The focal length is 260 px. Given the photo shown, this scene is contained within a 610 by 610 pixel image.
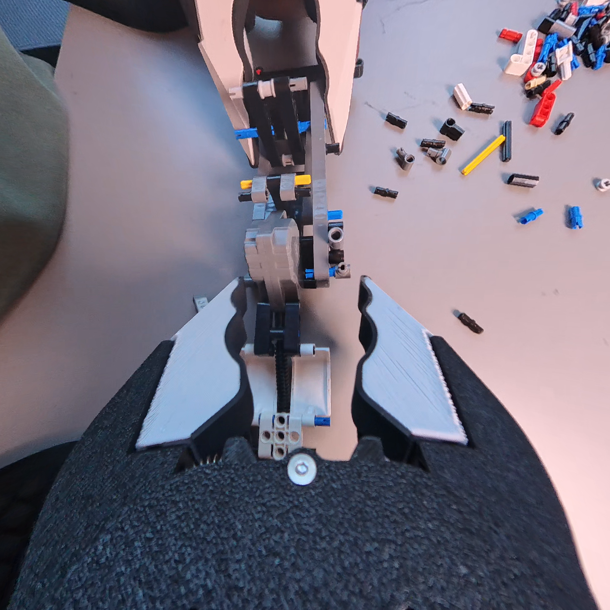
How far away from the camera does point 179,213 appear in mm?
191

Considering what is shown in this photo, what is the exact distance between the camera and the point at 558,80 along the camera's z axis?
18.7 cm

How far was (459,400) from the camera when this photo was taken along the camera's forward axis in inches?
2.76

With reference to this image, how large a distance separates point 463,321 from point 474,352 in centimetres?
2.1

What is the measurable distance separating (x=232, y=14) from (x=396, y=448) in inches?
8.28

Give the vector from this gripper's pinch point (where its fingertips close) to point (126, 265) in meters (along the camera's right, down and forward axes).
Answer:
(-0.130, -0.014, 0.034)

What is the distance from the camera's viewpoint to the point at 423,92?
7.75 inches

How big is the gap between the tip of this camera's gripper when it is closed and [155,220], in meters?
0.128

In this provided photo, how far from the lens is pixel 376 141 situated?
0.192m

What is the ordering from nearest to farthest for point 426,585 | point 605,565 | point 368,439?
1. point 426,585
2. point 368,439
3. point 605,565

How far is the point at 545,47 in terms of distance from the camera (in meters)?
0.188

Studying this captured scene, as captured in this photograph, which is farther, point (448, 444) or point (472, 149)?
point (472, 149)

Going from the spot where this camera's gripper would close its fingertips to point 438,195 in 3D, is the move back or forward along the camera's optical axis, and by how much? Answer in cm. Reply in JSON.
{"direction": "forward", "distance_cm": 3.0}

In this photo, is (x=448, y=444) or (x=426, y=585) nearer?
(x=426, y=585)

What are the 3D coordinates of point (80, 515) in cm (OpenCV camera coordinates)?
(-4.2, 4.0, 4.8)

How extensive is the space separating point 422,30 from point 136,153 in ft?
0.816

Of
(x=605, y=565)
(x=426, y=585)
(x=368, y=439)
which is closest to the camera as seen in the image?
(x=426, y=585)

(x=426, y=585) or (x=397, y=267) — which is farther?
(x=397, y=267)

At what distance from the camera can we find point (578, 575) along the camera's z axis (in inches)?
1.67

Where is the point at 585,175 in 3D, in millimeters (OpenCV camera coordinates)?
(197, -91, 179)

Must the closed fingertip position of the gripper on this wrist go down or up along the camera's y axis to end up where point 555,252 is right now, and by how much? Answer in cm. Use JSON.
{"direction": "up", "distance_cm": 2.1}

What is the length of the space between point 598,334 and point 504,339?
5.8cm

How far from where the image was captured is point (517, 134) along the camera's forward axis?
187mm

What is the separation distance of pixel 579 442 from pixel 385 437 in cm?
17.2

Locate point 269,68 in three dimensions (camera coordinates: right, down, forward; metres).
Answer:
(-0.029, -0.192, 0.208)

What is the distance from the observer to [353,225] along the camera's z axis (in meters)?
0.183

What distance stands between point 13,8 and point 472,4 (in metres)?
0.515
